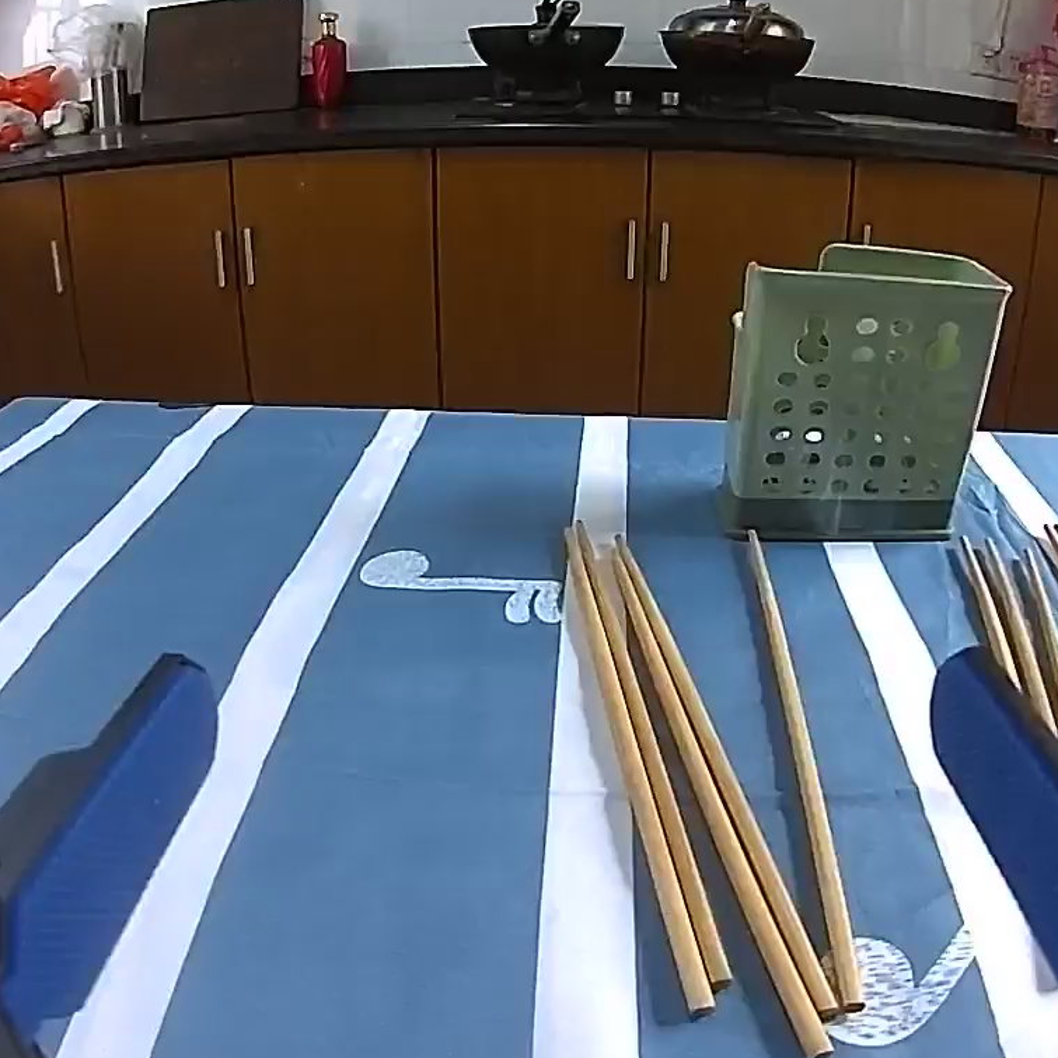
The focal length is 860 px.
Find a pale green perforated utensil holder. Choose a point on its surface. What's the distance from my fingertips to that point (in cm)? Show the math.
Where the fingertips would meet: pixel (577, 649), depth ≈ 13.1 cm
Pale green perforated utensil holder: pixel (865, 353), depth ≈ 39.1 cm
Ahead = object depth - fingertip depth = 39.1 - 13.1 = 26.0 cm
Right of the fingertips ≈ 13.5 cm
Down from the fingertips ≈ -6.8 cm
Straight-line distance = sqrt(ahead^2 + right^2 + down^2) = sqrt(26.0^2 + 13.5^2 + (-6.8)^2) = 30.1 cm
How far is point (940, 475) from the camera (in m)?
0.42
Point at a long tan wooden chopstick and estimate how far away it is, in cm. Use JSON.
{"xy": [578, 557], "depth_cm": 40.5}
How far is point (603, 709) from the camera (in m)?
0.31
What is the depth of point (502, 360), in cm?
157.3
